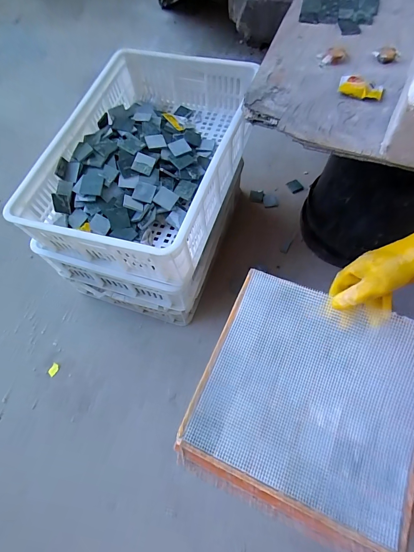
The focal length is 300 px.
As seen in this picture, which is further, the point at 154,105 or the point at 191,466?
the point at 154,105

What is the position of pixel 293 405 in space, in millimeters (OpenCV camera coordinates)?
(139, 206, 484)

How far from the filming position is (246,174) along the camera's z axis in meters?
1.23

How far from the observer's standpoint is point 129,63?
0.86 m

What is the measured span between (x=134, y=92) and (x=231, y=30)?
1895mm

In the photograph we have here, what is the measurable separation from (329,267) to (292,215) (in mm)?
237

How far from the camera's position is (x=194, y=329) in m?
0.92

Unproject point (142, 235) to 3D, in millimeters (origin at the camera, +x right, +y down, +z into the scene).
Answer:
(-154, -96, 726)

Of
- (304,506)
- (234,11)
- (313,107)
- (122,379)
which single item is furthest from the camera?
(234,11)

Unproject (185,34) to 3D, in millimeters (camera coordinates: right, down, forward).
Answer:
(-147, -1654, 2113)

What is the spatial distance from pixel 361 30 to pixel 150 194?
768 mm

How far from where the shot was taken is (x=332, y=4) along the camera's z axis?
0.94 m

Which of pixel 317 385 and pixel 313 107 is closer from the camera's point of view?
pixel 317 385

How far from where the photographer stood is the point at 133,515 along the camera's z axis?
72.1 centimetres

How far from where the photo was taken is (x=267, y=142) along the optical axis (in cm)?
108.3

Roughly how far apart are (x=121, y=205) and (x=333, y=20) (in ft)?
2.75

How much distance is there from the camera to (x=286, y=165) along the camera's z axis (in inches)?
46.92

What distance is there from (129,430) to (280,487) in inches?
20.33

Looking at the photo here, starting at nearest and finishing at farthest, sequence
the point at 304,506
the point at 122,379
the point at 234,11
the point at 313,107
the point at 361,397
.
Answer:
the point at 304,506 < the point at 361,397 < the point at 313,107 < the point at 122,379 < the point at 234,11

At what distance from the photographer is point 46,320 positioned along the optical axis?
954 mm

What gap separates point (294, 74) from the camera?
2.402 ft

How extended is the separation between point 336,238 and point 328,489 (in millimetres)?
686
